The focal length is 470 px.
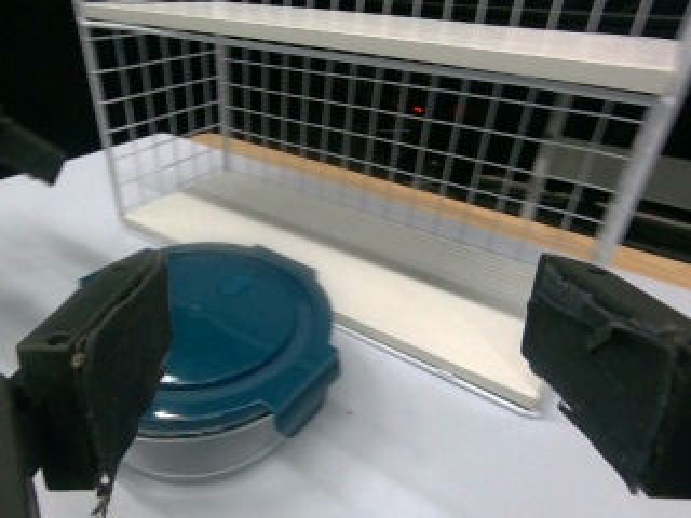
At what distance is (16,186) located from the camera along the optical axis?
1.665 feet

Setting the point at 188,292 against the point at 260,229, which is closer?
the point at 188,292

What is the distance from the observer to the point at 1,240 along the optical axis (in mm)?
410

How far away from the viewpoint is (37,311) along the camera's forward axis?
0.334 metres

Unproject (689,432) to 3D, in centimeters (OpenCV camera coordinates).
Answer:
(4.8, 2.5, 7.1)

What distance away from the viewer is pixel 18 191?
501mm

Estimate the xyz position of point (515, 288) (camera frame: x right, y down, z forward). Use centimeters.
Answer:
(13.4, 2.3, 38.8)

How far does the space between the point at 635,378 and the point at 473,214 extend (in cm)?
45.9

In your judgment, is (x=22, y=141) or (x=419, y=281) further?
(x=419, y=281)

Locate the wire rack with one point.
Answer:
[407, 130]

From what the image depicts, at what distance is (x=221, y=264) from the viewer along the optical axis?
285 mm

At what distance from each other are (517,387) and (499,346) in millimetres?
36

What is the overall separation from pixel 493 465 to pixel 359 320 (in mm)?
124

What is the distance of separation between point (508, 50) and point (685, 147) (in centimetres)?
164.1

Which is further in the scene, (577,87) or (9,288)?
(9,288)

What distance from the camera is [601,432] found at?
83 mm

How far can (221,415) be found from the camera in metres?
0.195

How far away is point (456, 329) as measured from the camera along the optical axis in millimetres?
340
